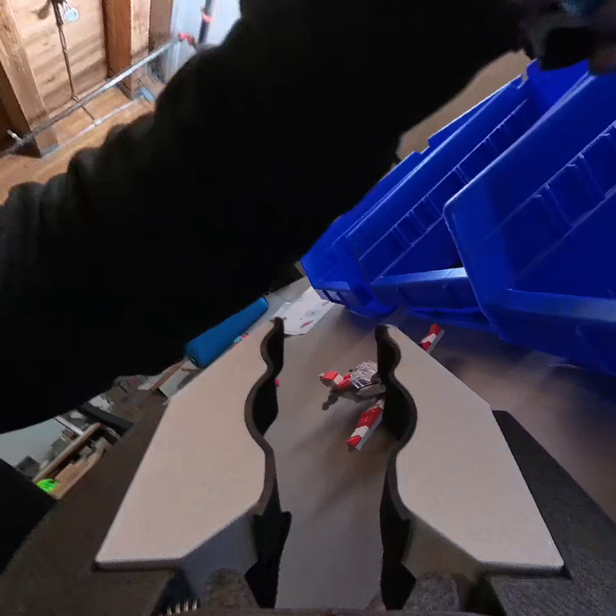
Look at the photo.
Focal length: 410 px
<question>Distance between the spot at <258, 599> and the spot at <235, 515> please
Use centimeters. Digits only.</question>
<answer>18.7</answer>
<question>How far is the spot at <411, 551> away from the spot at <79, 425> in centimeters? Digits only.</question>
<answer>536.8</answer>
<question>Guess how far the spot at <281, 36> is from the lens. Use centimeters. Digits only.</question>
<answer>17.4</answer>
